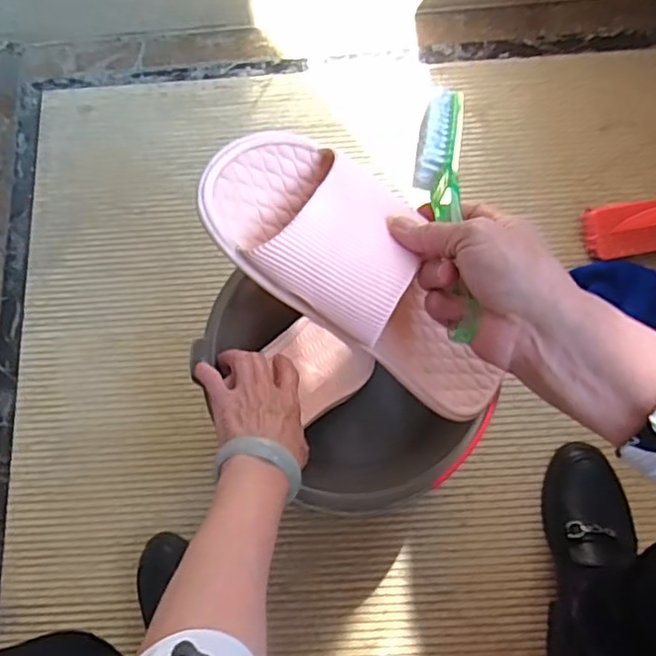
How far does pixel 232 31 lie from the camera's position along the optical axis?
894 millimetres

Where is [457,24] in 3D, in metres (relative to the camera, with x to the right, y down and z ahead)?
(0.189, -0.444, 0.875)

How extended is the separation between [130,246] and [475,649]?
63.8cm

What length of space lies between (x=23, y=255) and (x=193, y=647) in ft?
2.237

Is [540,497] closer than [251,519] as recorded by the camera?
No

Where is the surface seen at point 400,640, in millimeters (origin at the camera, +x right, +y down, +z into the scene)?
(80, 346, 681)

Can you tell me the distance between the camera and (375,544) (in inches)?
27.75

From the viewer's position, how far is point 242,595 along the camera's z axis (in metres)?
0.352

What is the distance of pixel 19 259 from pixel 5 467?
27.2cm

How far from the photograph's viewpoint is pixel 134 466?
0.733 meters

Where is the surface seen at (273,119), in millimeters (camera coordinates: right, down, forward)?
(-75, -287, 833)

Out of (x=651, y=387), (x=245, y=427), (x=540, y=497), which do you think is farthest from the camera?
(x=540, y=497)

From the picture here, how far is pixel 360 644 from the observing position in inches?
26.78

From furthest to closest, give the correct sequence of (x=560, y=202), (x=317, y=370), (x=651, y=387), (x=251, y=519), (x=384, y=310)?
(x=560, y=202) > (x=317, y=370) > (x=251, y=519) > (x=384, y=310) > (x=651, y=387)

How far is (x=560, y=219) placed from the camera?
79.3 centimetres

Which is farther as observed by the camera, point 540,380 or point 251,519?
point 251,519

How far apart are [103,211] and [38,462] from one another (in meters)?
0.326

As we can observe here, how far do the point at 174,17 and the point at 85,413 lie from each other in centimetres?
57.1

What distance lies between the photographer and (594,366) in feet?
0.920

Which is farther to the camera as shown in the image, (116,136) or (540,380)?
(116,136)

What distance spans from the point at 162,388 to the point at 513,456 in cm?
43.6

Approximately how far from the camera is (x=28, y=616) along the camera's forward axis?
0.699 meters

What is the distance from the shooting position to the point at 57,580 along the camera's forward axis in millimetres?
706
